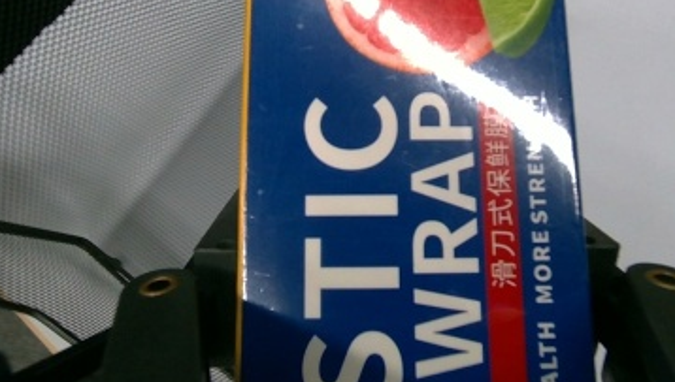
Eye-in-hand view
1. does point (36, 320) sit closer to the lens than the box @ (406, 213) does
no
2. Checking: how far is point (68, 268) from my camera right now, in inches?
around 12.4 in
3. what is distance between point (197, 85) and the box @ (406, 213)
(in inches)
around 12.3 in
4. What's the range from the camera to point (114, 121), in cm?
around 34.6 cm
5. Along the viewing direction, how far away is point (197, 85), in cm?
around 34.0 cm
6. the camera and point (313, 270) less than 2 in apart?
no
